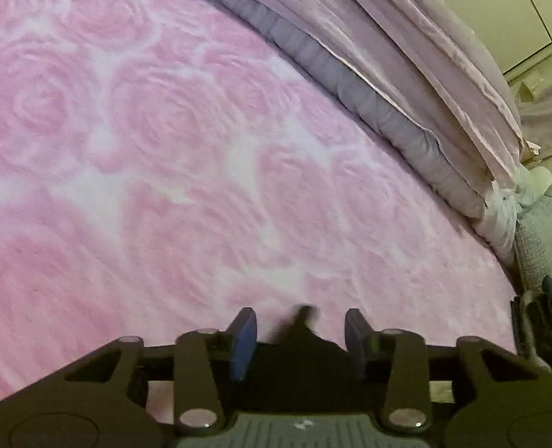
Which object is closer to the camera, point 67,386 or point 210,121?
point 67,386

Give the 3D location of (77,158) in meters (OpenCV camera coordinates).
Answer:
(-0.128, -0.042, 0.200)

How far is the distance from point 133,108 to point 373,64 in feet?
1.236

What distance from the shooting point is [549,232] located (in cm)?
78.2

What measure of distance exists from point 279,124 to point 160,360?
1.104 ft

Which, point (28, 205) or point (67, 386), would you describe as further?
point (28, 205)

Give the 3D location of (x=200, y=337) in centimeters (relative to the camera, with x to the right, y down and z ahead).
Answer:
(-2.2, 3.3, 9.8)

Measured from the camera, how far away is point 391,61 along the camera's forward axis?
48.4 cm

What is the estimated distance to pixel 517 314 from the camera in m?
0.745

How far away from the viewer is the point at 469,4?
4.966ft

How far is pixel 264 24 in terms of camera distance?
44.6 cm

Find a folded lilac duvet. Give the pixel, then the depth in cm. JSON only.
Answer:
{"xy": [386, 69], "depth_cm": 49.1}

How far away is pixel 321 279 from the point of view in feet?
1.024

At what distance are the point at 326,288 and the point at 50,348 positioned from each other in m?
0.232

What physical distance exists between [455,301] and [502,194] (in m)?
0.388

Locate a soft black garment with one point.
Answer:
[304,358]

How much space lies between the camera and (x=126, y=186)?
21.8cm

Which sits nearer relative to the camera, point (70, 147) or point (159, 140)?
point (70, 147)

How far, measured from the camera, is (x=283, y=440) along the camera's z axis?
0.180 feet
